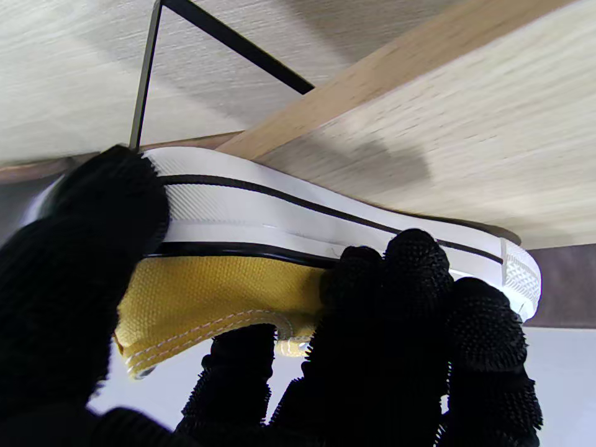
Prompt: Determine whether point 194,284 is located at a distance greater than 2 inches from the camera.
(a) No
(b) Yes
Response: b

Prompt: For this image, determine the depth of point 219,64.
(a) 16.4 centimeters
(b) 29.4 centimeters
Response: b

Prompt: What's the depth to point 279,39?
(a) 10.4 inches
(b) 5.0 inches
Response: a

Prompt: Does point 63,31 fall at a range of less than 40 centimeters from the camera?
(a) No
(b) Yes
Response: b

